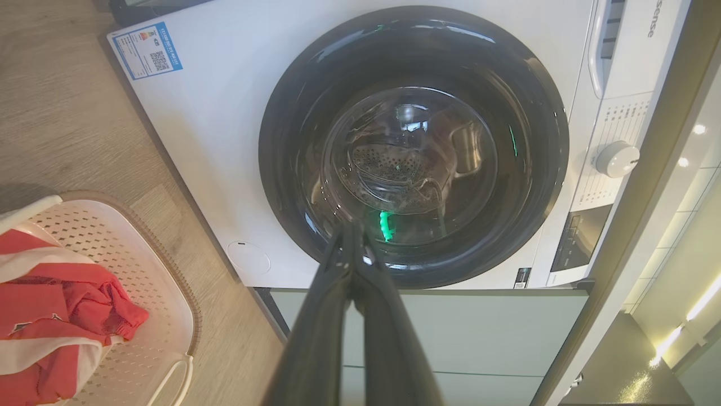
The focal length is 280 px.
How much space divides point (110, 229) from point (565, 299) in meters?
0.828

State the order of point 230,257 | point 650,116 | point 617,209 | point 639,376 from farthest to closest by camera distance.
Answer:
point 639,376 > point 230,257 > point 617,209 > point 650,116

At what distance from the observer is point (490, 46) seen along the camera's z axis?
31.7 centimetres

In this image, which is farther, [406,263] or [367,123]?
[406,263]

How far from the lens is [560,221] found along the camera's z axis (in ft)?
1.604

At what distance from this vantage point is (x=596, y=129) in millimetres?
402

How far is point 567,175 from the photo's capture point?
441 mm

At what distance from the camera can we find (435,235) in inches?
20.38

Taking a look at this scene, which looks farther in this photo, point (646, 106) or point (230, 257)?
point (230, 257)

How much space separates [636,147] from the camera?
0.415m

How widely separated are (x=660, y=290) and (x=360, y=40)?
1561 millimetres

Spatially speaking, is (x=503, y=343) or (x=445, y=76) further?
(x=503, y=343)

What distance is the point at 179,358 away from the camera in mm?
396

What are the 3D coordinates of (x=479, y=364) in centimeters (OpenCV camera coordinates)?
(35.2, 50.0, 80.2)

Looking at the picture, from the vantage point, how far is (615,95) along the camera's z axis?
0.375 metres

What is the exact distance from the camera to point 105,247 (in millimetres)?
342

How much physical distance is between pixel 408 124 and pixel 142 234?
39.4 centimetres

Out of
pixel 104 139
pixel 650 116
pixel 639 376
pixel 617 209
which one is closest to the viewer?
pixel 650 116

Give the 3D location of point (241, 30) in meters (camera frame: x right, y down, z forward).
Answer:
(-0.162, -0.226, 0.371)

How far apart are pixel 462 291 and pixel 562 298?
0.217 metres

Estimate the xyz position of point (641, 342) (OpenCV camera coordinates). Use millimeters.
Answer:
(1264, 662, 1164)

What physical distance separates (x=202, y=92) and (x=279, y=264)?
1.282ft

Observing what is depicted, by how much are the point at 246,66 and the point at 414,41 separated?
0.792 feet
